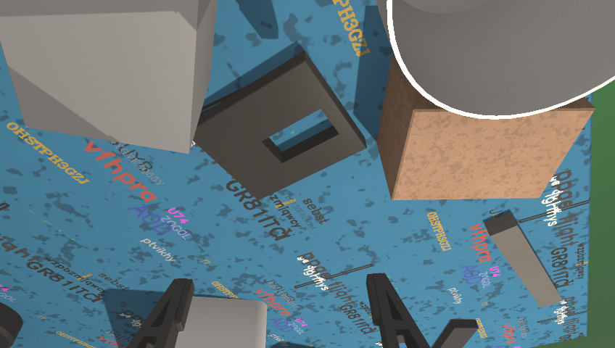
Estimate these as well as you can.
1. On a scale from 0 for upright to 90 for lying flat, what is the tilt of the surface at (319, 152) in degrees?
90°
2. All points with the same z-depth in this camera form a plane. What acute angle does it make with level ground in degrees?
44°
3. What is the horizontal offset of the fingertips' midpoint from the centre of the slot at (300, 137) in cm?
1 cm
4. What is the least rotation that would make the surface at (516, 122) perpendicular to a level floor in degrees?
90°
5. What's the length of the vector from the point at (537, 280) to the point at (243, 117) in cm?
28 cm
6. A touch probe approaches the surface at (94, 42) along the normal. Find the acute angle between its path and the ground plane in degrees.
90°
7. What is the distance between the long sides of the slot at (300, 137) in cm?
2 cm
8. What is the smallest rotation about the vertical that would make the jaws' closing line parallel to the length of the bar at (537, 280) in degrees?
54°
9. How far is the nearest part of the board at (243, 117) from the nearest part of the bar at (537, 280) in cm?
13 cm
